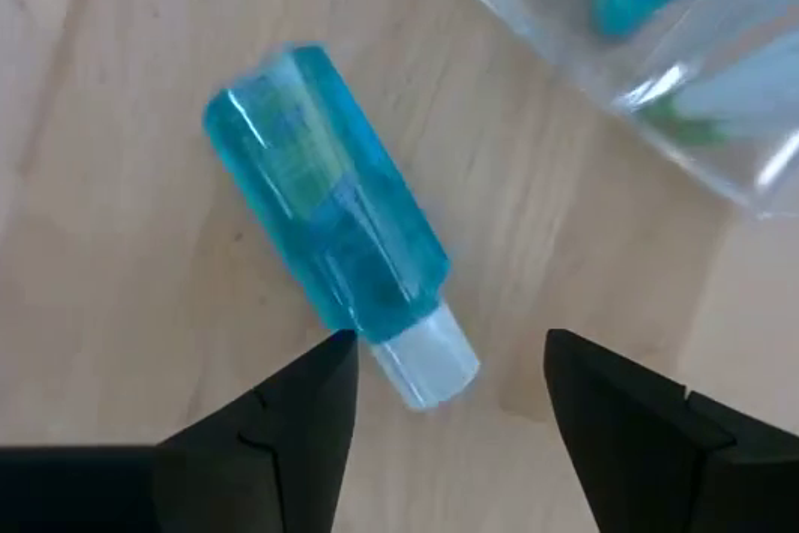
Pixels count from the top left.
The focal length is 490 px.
Estimate the actual length of the small teal tube. Report lengths in centimetres. 9.6 cm
Jaw opening for the small teal tube? Report lengths in centimetres. 3.6 cm
